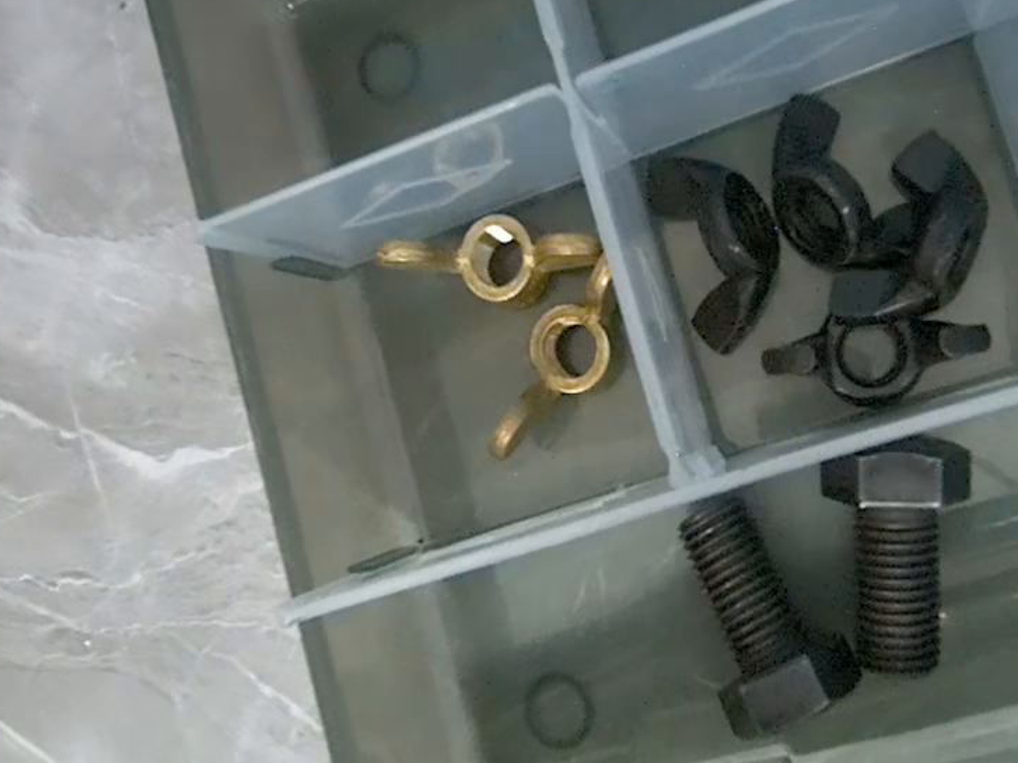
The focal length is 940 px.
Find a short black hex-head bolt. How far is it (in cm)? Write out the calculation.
Pixel: (902, 483)
Edge pixels: (896, 441), (896, 675)
Apparent span = 675 − 441 = 234 px
True span ≈ 4.1 cm
Depth = focal length × true span ÷ apparent span = 940 × 4.1 ÷ 234 = 16.5 cm
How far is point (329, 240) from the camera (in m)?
0.192
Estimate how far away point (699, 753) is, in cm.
20.1
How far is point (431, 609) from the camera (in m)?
0.212
